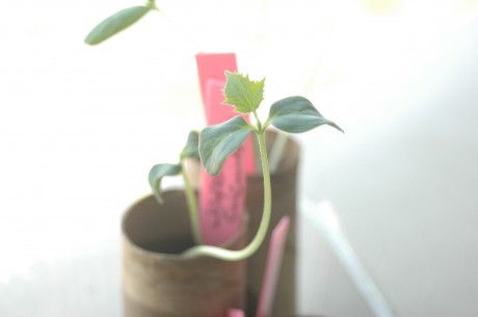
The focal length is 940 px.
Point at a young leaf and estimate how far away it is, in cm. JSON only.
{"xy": [296, 115], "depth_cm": 28.7}
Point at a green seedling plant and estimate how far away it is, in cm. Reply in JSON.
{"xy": [231, 140], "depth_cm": 28.1}
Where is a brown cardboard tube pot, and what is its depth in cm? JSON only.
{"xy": [173, 270], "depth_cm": 34.5}
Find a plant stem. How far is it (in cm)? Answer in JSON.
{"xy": [261, 228], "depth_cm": 31.9}
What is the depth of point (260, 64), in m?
0.50
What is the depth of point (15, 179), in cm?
42.6
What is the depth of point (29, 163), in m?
0.43
